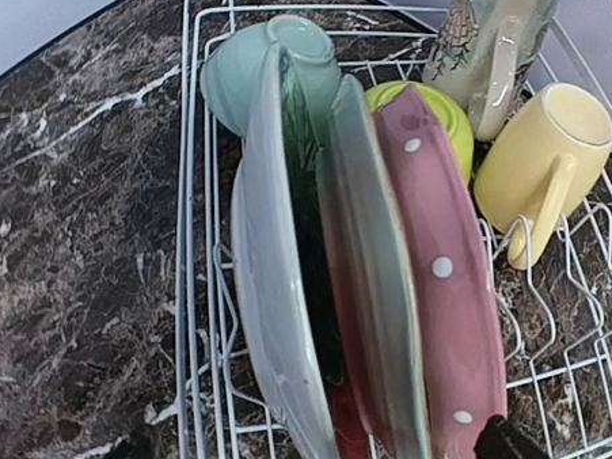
If the image were mistakenly rotated a full 360 degrees, which side of centre would the yellow mug land on, right or left?
Answer:
Right.
If every pixel's x were replaced by width minus x, which side would the maroon-pink dotted plate near (438, 268) land on, right or left?
Answer:
Left.
